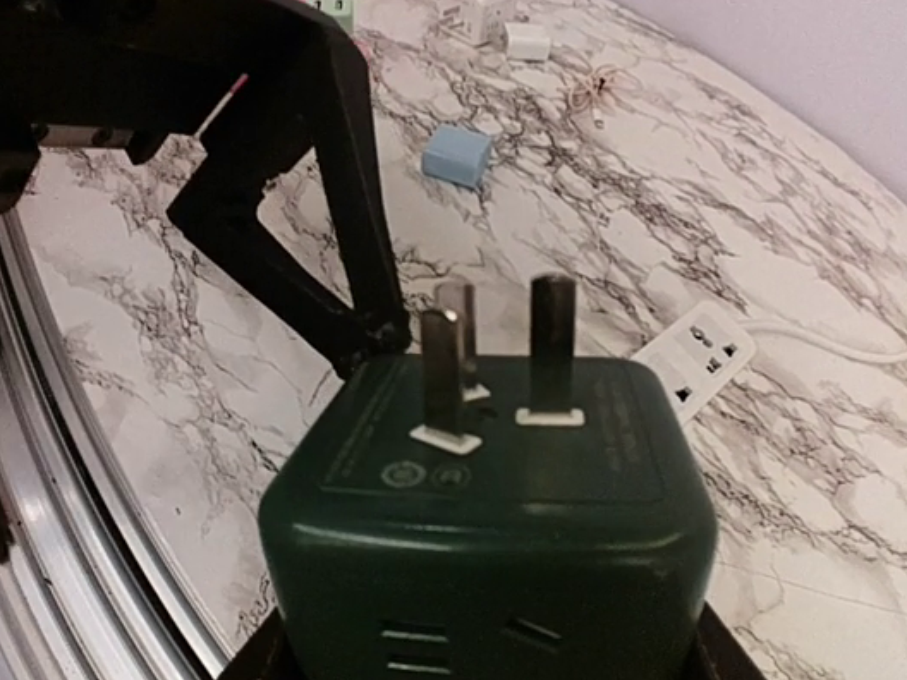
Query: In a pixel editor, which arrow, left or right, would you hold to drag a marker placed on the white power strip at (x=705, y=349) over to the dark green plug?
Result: left
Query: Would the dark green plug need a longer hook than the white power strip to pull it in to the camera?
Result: no
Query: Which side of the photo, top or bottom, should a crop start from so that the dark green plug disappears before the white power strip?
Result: bottom
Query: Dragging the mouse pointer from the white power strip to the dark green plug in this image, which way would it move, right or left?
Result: left
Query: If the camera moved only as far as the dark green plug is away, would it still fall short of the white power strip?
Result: yes
